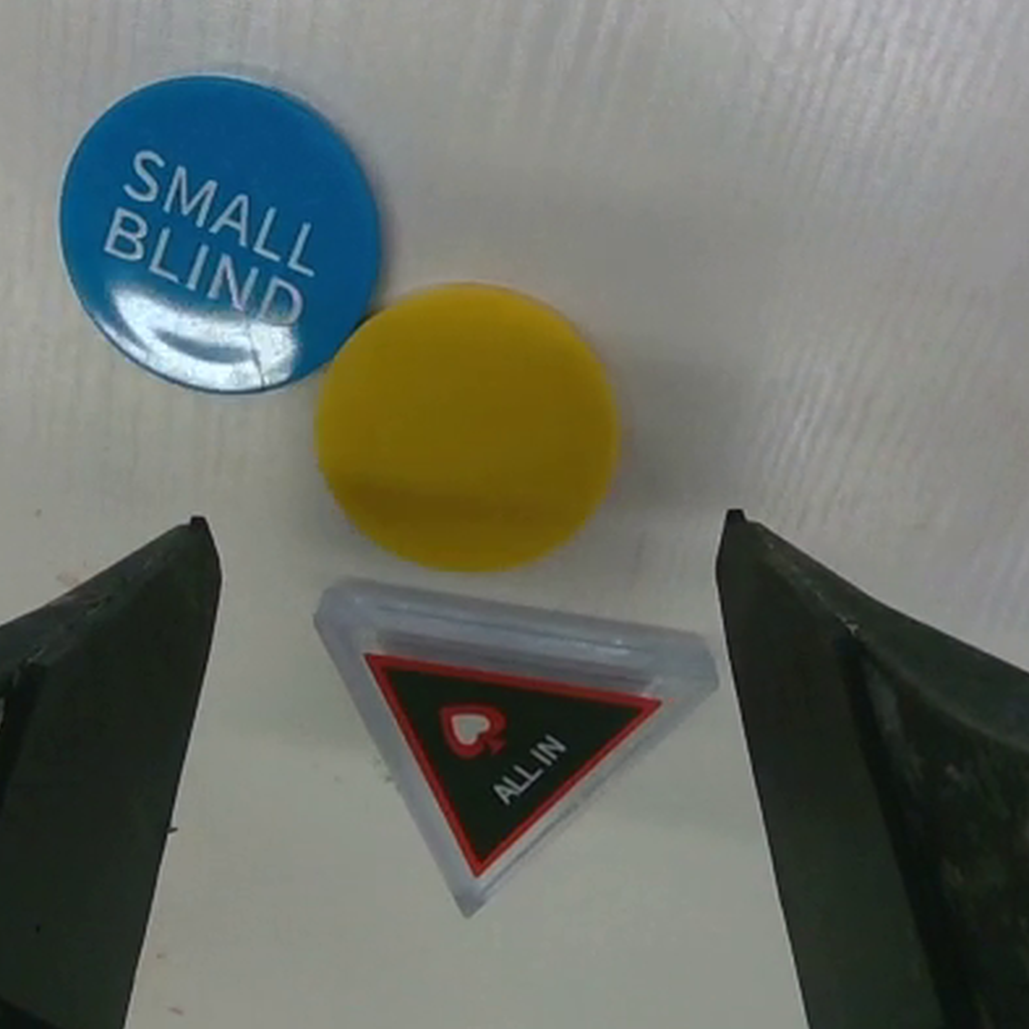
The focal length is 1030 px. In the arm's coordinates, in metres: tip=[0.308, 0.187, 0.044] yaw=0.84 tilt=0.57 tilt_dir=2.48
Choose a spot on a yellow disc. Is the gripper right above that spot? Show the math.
Yellow disc: pixel (466, 427)
Spot straight below the gripper: (479, 483)
Offset right in the image ≈ -0.002 m
Offset up in the image ≈ 0.009 m
Image right, in the arm's axes = (cos(yaw), sin(yaw)) = (cos(0.84), sin(0.84)) = (0.667, 0.745)
Image up, in the arm's axes = (-sin(yaw), cos(yaw)) = (-0.745, 0.667)
Move = offset right × image right + offset up × image up = -0.002 × (0.667, 0.745) + 0.009 × (-0.745, 0.667) = (-0.008, 0.005) m
New position = tip + move = (0.308, 0.187) + (-0.008, 0.005) = (0.300, 0.192) m
Length of the move = √((-0.008)² + 0.005²) = 0.009 m
Lined up (within 0.02 m)? 0.009 < 0.02, so yes
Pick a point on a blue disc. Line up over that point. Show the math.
Blue disc: pixel (220, 233)
Spot straight below the gripper: (479, 483)
Offset right in the image ≈ -0.039 m
Offset up in the image ≈ 0.043 m
Image right, in the arm's axes = (cos(yaw), sin(yaw)) = (cos(0.84), sin(0.84)) = (0.667, 0.745)
Image up, in the arm's axes = (-sin(yaw), cos(yaw)) = (-0.745, 0.667)
Move = offset right × image right + offset up × image up = -0.039 × (0.667, 0.745) + 0.043 × (-0.745, 0.667) = (-0.058, 0.000) m
New position = tip + move = (0.308, 0.187) + (-0.058, 0.000) = (0.250, 0.187) m
Length of the move = √((-0.058)² + 0.000²) = 0.058 m
Lined up before moving (within 0.02 m)? 0.058 ≥ 0.02, so no
